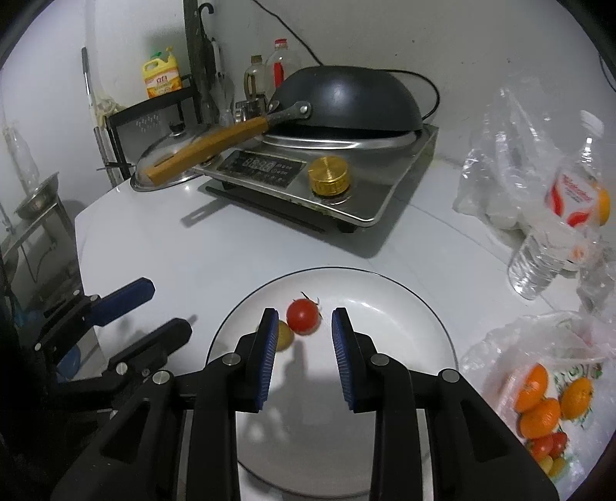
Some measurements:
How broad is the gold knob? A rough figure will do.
4cm
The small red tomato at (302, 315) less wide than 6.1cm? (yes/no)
yes
